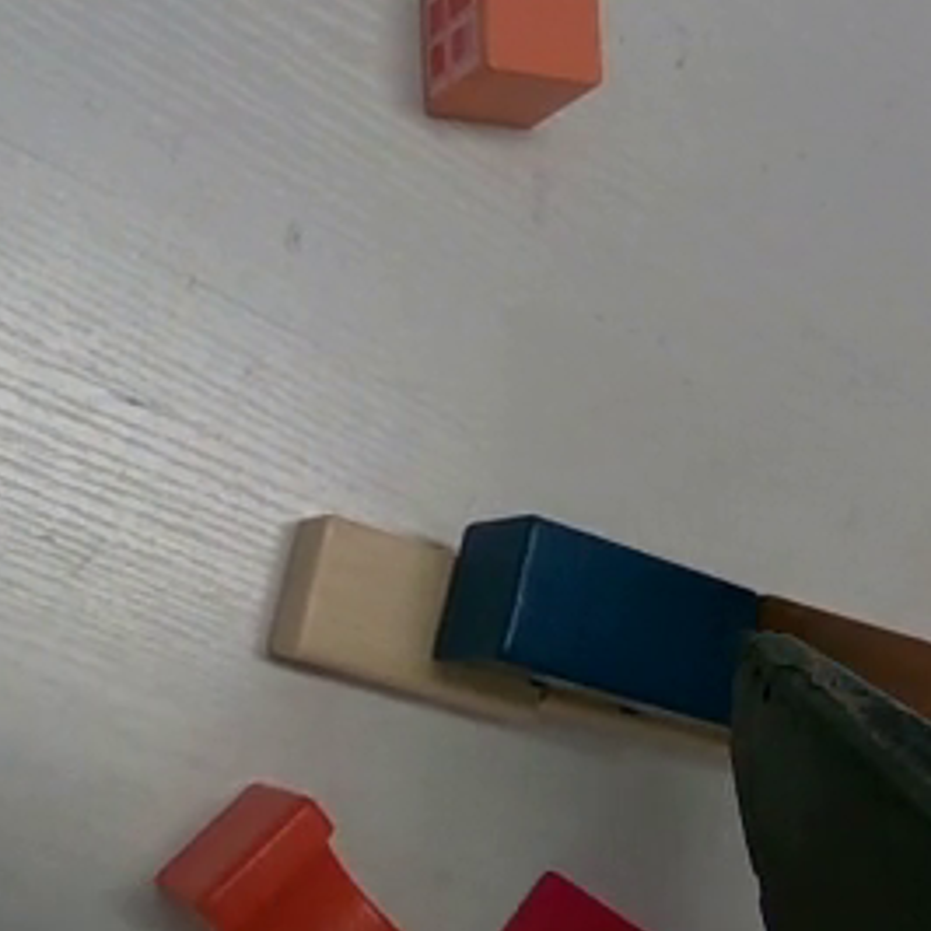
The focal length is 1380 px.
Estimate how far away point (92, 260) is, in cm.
28.2
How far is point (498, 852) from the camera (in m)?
0.311
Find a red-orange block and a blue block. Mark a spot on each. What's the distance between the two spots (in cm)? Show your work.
Red-orange block: at (509, 19), depth ≈ 29.5 cm
Blue block: at (565, 607), depth ≈ 27.2 cm
Offset in the image plane ≈ 12.5 cm
Depth offset = 29.5 − 27.2 = 2.3 cm
Straight-line distance = √(offset in the image plane² + depth offset²) = √(12.5² + 2.3²) = 12.7 cm
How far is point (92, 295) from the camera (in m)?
0.282
